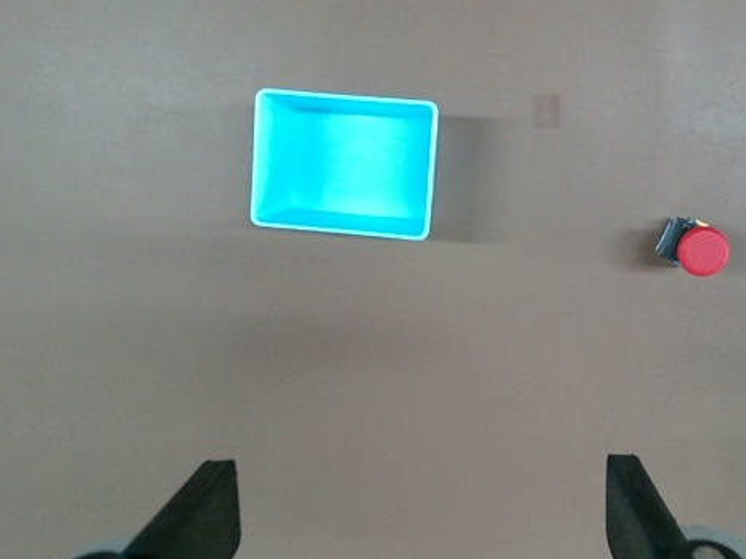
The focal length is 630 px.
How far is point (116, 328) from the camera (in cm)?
59.1
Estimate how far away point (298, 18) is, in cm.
54.7
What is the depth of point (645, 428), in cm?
57.1
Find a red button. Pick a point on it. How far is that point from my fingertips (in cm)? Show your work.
Where the fingertips would meet: pixel (425, 472), depth ≈ 16.4 cm
Red button: pixel (705, 249), depth ≈ 47.3 cm
Ahead = object depth - fingertip depth = 47.3 - 16.4 = 30.9 cm
Right of the fingertips ≈ 19.3 cm
Down from the fingertips ≈ -5.2 cm
Total distance = √(ahead² + right² + down²) = √(30.9² + 19.3² + (-5.2)²) = 36.8 cm
